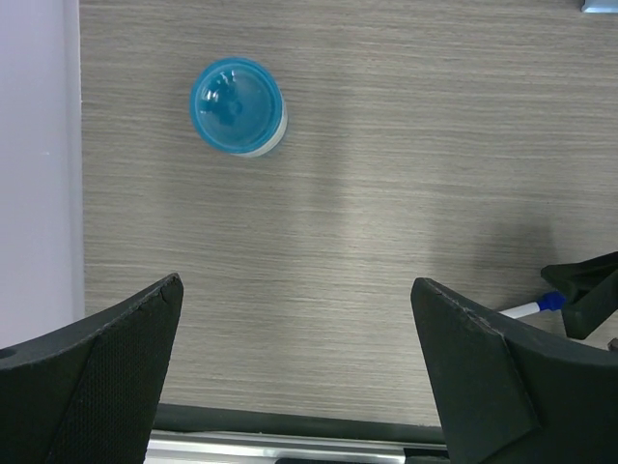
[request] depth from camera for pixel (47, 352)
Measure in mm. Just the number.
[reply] 76
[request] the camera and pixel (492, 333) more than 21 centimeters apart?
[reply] no
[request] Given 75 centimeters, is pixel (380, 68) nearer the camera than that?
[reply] yes
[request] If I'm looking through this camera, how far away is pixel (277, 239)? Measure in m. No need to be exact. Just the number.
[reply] 0.34
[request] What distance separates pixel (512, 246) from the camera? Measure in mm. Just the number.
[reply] 336
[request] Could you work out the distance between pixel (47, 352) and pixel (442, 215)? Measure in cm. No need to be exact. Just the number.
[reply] 31
